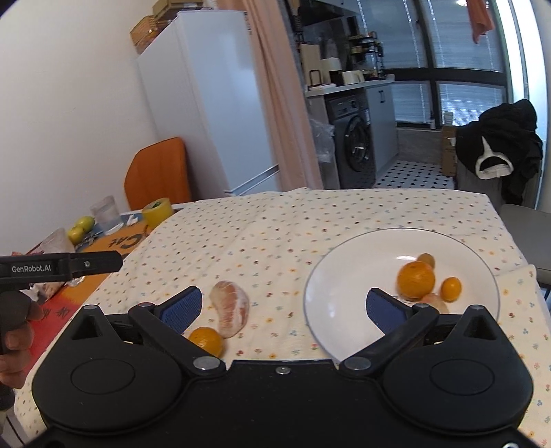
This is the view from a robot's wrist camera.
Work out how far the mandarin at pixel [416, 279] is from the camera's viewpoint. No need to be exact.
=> Roughly 24 cm.
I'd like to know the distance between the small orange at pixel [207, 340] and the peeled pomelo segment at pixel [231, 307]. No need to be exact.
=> Roughly 6 cm.
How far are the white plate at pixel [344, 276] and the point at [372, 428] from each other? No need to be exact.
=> Roughly 26 cm.
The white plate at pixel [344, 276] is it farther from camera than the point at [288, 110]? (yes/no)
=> No.
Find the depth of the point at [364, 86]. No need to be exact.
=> Roughly 171 cm.
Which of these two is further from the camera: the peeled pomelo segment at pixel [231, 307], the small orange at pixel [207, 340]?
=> The peeled pomelo segment.
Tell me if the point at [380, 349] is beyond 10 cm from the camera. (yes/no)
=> No.
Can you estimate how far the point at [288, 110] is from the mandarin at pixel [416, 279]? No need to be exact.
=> Roughly 115 cm.
